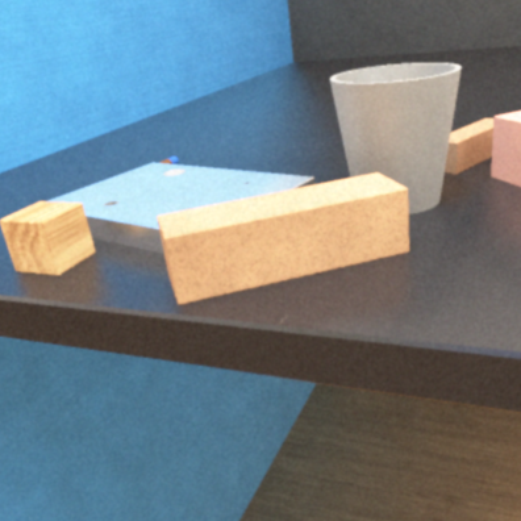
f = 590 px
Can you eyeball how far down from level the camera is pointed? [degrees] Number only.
23

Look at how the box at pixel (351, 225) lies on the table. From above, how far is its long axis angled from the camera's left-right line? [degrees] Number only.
15

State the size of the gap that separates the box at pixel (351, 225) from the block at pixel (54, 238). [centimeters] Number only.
7.2

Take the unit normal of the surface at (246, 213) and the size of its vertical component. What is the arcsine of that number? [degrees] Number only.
89

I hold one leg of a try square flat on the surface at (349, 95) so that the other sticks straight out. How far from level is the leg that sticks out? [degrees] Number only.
9

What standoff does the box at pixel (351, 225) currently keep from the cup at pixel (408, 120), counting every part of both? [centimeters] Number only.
2.4

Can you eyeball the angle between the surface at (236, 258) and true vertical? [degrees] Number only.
0

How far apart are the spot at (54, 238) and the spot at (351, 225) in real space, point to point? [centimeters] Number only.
17.5

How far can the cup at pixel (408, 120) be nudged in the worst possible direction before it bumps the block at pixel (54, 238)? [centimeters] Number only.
17.1

